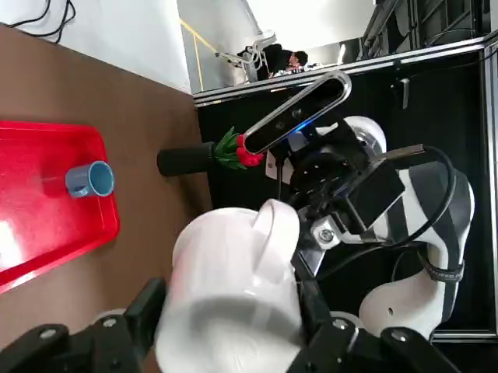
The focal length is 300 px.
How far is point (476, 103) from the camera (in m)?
1.060
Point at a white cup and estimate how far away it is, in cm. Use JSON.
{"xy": [230, 320], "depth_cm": 12.2}
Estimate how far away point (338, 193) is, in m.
0.253
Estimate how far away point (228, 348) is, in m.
0.126
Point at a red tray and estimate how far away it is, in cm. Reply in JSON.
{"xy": [49, 227], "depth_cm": 57.7}
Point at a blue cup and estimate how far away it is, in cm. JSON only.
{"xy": [92, 179], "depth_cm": 64.1}
